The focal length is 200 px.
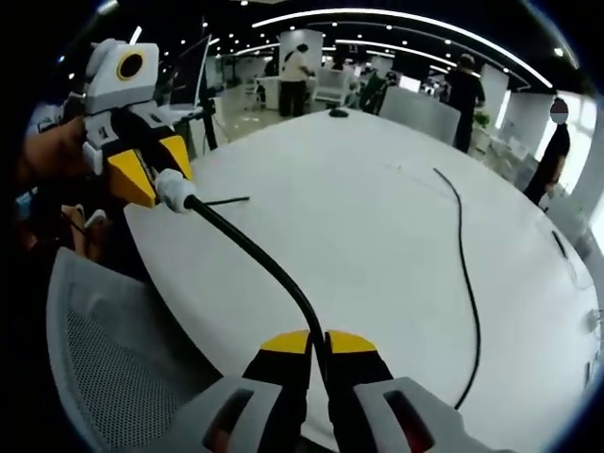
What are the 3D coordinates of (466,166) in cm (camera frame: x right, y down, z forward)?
(66.7, -29.2, 62.7)

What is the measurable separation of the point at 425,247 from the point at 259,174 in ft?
1.27

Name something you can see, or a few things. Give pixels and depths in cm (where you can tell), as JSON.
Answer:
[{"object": "cable", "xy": [258, 253]}, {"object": "gland", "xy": [175, 190], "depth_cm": 9.2}]

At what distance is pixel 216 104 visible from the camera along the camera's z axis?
1509 millimetres

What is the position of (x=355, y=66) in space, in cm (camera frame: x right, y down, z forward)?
(79.3, -300.2, 255.8)

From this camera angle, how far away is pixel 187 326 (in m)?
0.20

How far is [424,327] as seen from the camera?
21.9 cm

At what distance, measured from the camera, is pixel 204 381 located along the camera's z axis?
168mm

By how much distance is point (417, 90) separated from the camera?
237.8 cm

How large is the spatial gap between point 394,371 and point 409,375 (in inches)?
0.83

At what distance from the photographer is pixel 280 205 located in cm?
36.9

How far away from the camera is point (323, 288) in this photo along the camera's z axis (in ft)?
0.85

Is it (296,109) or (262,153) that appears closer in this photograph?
(262,153)

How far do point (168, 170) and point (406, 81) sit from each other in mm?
3867

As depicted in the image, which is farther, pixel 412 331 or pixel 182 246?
pixel 182 246

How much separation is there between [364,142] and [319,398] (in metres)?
0.70

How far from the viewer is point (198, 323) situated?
0.21 metres

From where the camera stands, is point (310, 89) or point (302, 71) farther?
point (310, 89)
